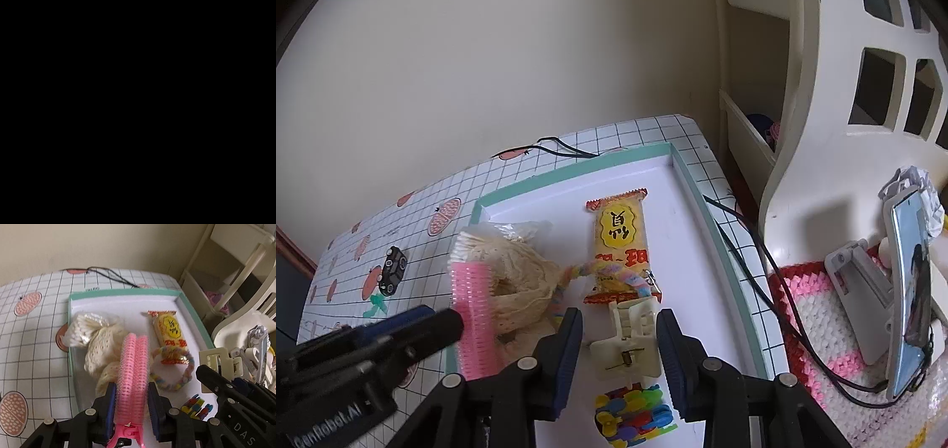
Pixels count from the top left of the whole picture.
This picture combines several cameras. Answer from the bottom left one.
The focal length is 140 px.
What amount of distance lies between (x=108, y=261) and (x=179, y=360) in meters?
0.352

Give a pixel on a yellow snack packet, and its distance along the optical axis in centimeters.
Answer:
(170, 332), 21.3 centimeters

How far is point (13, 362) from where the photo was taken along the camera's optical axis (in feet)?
0.481

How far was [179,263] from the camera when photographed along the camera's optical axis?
16.67 inches

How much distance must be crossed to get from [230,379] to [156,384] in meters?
0.100

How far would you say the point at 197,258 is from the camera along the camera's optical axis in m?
0.387

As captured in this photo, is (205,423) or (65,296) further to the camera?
(65,296)

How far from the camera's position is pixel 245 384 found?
0.377ft

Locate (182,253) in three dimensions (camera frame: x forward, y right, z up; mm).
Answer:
(388, 152, 283)

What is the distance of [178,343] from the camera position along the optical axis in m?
0.207

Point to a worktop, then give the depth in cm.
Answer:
(26, 354), 16.1 cm

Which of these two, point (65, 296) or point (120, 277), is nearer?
point (65, 296)

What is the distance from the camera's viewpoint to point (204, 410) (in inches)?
5.86

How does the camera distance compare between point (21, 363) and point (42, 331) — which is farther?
point (42, 331)

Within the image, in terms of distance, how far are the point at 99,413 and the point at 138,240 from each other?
423 mm

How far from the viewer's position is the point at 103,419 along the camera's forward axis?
69 millimetres

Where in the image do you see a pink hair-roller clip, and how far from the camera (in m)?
[134, 374], 0.111 m

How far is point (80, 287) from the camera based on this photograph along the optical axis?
10.39 inches

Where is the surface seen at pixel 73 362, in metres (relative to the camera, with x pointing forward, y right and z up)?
(0.170, -0.088, -0.034)

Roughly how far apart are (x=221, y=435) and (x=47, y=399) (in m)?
0.192
